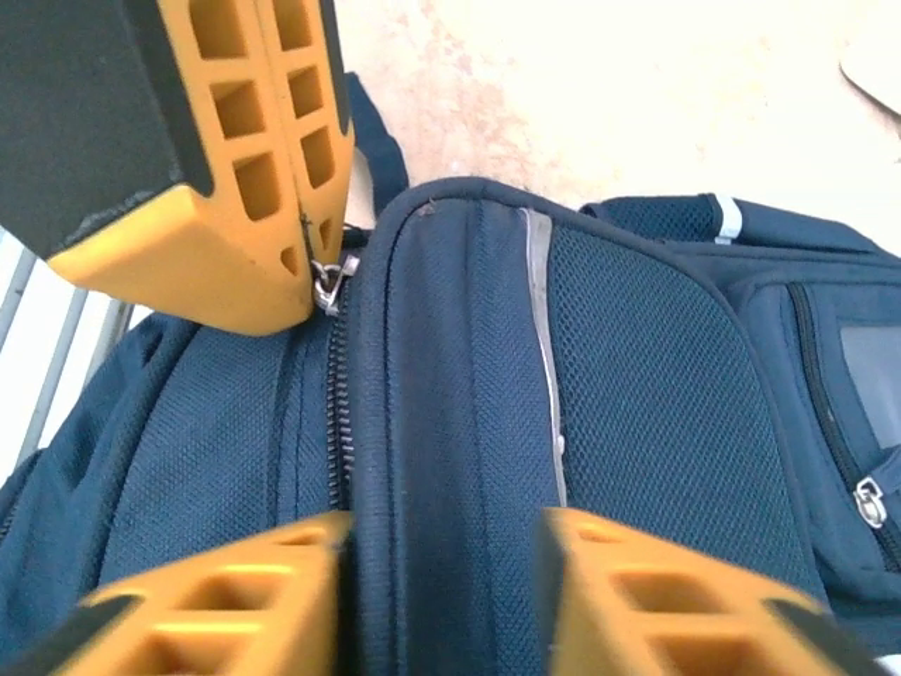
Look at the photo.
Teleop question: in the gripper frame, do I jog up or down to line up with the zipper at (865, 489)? Shift down.
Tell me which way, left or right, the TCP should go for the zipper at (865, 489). Right.
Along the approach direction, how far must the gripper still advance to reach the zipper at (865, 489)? 8.3 cm or so.
